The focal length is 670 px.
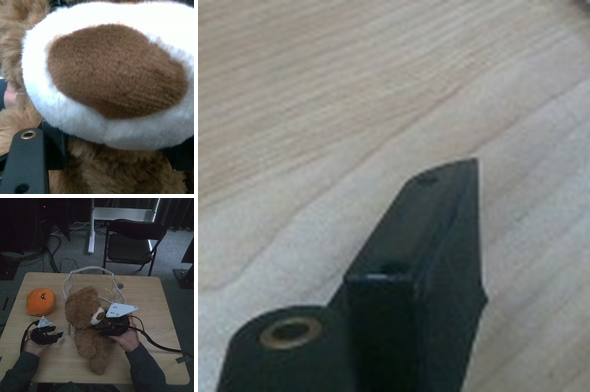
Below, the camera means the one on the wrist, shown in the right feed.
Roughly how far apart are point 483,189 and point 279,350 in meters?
0.070

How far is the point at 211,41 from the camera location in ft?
0.511

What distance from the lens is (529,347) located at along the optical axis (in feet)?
0.379

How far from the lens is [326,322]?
0.072m

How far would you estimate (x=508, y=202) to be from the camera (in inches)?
5.10

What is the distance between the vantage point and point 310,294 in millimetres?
126

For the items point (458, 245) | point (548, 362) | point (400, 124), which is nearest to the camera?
point (458, 245)

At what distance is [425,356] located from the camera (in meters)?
0.073

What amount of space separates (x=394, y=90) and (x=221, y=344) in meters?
0.059

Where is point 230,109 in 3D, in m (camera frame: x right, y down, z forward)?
(-0.031, -0.017, 0.147)

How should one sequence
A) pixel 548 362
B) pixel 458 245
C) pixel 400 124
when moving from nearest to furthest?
pixel 458 245 → pixel 548 362 → pixel 400 124

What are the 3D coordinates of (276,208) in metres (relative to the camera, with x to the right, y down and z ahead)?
(-0.021, 0.002, 0.135)

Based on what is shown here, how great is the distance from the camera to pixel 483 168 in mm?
134

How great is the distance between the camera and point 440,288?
7.8cm

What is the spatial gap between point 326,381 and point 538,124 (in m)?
0.087

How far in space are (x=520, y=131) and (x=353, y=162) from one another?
0.111ft

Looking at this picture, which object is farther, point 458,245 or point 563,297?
point 563,297

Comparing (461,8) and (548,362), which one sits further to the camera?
(461,8)

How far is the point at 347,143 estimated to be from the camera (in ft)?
0.459

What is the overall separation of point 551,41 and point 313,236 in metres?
0.067

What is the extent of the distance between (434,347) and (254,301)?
57mm

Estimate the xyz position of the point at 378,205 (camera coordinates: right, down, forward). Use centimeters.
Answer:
(-0.2, 0.2, 13.2)

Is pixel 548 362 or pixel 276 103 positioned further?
pixel 276 103
